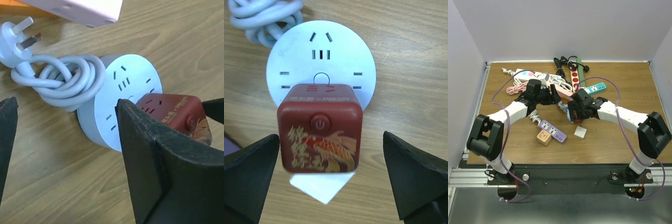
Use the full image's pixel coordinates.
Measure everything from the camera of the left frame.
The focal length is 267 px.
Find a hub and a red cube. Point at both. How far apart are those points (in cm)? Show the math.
Hub: pixel (125, 91), depth ≈ 26.6 cm
Red cube: pixel (176, 117), depth ≈ 22.5 cm
Offset in the image plane ≈ 4.1 cm
Depth offset = 26.6 − 22.5 = 4.1 cm
Straight-line distance = √(offset in the image plane² + depth offset²) = √(4.1² + 4.1²) = 5.8 cm
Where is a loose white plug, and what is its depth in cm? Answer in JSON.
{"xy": [9, 41], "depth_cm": 20.8}
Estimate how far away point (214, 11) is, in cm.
40.3
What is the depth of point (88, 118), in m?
0.251
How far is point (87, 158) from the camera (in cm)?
28.1
